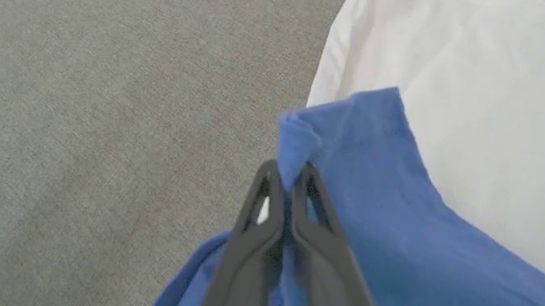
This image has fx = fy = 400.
Input: Tell me how much more distant the surface at (x=279, y=15) is than the surface at (x=255, y=119). Reply in plain English.
Output: The range offset of the surface at (x=279, y=15) beyond the surface at (x=255, y=119) is 1.5 inches.
Input: Looking at this photo, what's the depth of the surface at (x=300, y=51)? Reply in plain English.
Output: The surface at (x=300, y=51) sits 10.3 inches from the camera.
Input: Report the depth value at the surface at (x=420, y=120). Reply in plain English.
Output: The distance from the camera to the surface at (x=420, y=120) is 8.9 inches.
Input: What's the camera's distance to the surface at (x=235, y=167)? Reply in plain English.
Output: Seen from the camera, the surface at (x=235, y=167) lies at a depth of 9.1 inches.
Input: What's the depth of the surface at (x=2, y=290) in this frame? Reply in plain English.
Output: Measured from the camera, the surface at (x=2, y=290) is 9.8 inches away.
Input: Where along the depth axis is the surface at (x=303, y=51), counting from the camera? Reply in plain English.
Output: The depth of the surface at (x=303, y=51) is 10.3 inches.
